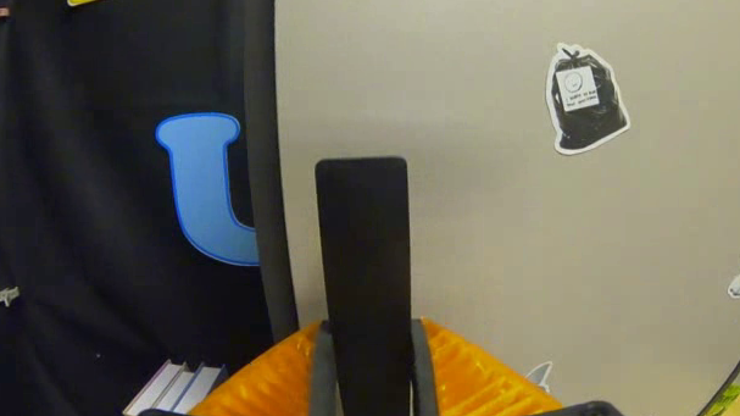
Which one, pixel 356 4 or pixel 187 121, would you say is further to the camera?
pixel 187 121

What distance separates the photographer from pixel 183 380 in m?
0.391

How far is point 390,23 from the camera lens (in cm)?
14.1

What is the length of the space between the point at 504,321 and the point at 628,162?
0.102m

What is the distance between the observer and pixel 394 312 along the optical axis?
5.57 inches

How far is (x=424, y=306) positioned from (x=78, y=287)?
0.747 m

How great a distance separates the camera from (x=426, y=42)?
143 millimetres

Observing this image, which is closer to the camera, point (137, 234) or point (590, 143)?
point (590, 143)

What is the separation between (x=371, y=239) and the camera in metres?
0.134

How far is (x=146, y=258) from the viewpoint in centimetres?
62.5

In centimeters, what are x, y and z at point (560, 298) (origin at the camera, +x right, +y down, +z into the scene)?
(9.0, 5.3, 17.4)

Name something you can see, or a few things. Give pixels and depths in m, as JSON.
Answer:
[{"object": "beige shoe cabinet door", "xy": [538, 67], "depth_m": 0.144}, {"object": "black door handle", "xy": [363, 286], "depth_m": 0.138}]

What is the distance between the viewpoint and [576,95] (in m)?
0.147

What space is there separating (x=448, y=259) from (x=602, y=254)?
0.255 feet

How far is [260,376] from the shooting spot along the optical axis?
0.360 feet

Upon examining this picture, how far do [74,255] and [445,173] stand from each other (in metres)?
0.750

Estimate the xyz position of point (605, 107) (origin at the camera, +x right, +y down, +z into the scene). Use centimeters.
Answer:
(10.4, -4.7, 14.8)

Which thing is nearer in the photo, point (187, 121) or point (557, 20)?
point (557, 20)
